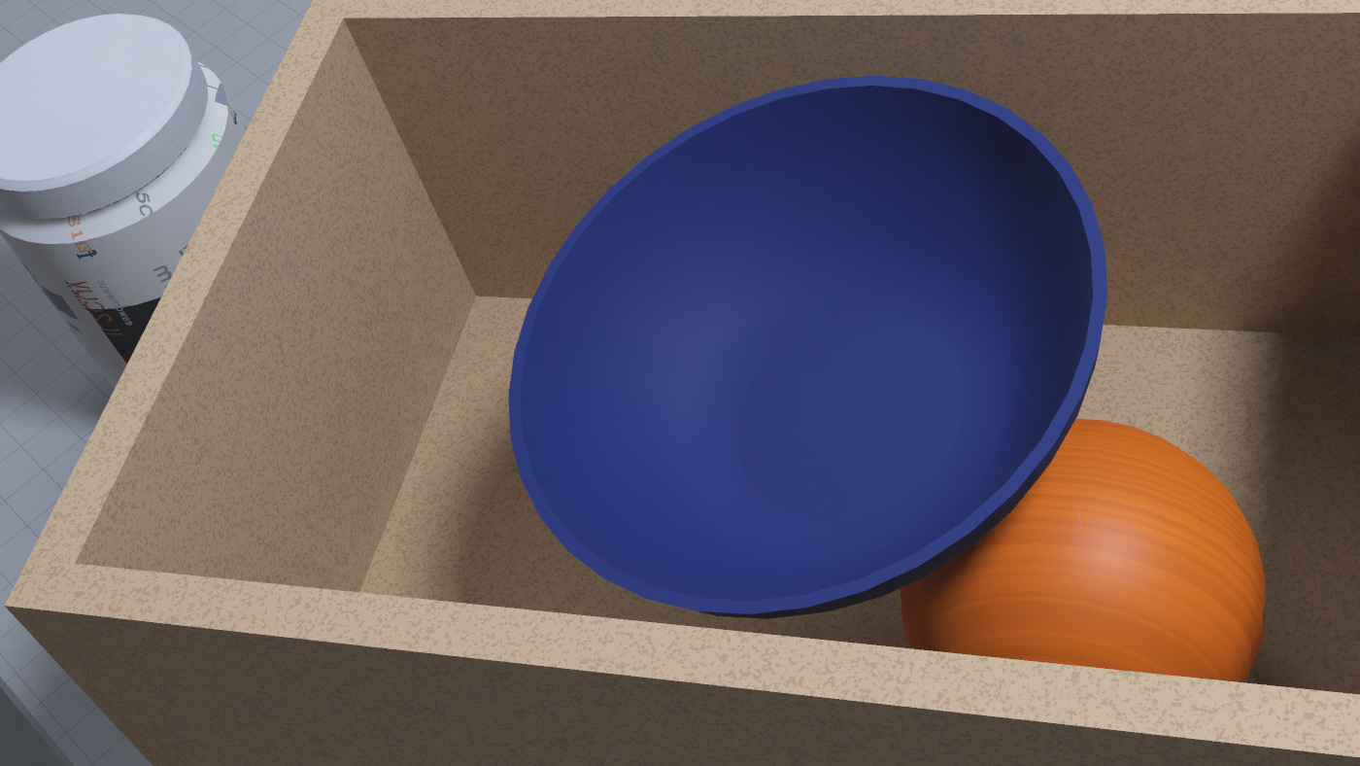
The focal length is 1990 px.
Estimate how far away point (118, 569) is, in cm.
43.7
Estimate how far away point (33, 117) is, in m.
0.553
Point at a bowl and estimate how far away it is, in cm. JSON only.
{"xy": [809, 348], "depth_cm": 48.4}
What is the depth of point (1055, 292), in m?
0.444
